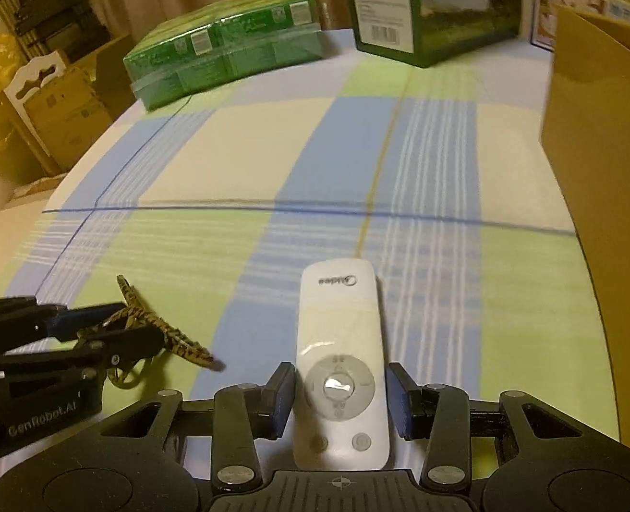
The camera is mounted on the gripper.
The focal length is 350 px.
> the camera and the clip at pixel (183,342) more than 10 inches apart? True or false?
false
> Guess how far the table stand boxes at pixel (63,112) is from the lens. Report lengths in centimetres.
About 90.7 centimetres from the camera.
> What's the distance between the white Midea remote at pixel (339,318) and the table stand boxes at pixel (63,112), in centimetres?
Roughly 124.4 centimetres in a straight line.
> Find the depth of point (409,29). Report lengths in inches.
It's about 13.9 inches away.
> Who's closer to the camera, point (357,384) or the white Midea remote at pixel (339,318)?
It's point (357,384).
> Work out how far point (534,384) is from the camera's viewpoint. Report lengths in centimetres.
Depth: 14.3 centimetres.
